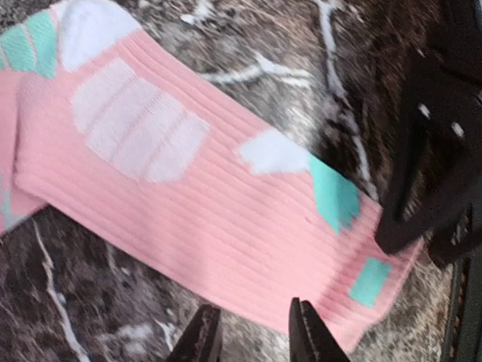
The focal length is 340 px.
Input: In the wrist camera, up or down from the end effector centerline, how far is the sock at (129,143)? Round it.
Output: 3 cm up
Input: From this vantage point, how far off is the sock at (129,143)? Round it.
Output: 14 cm
Input: L/R offset to the sock at (129,143) from the tips? Round it.
Output: 5 cm to the left
